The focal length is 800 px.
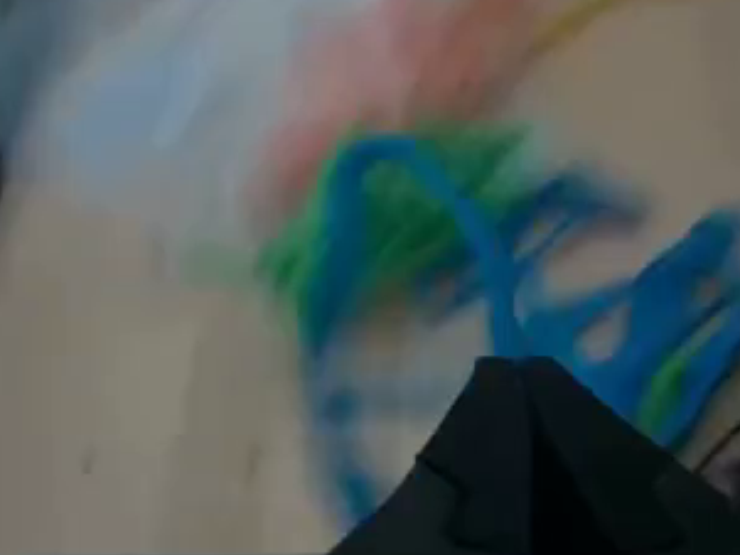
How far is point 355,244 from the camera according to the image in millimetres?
272

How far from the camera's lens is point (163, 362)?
0.33m

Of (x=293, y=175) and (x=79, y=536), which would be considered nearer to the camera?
(x=79, y=536)

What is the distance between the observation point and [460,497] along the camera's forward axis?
0.07m

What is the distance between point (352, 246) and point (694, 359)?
117 millimetres

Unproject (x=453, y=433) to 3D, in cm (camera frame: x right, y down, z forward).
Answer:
(0.9, 1.6, 8.1)

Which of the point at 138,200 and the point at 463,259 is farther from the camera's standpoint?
the point at 138,200

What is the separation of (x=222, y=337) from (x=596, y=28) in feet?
0.65

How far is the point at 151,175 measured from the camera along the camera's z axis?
1.227 ft

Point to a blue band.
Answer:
(443,227)

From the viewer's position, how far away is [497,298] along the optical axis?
0.930ft

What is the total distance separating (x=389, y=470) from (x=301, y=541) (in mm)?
38

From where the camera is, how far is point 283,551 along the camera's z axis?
27.8 cm

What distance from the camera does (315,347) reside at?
297mm

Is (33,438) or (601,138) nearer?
(601,138)

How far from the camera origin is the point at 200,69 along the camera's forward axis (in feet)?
1.28

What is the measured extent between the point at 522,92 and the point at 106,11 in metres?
0.24

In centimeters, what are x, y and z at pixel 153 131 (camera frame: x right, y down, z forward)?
(-10.0, -6.9, 38.5)
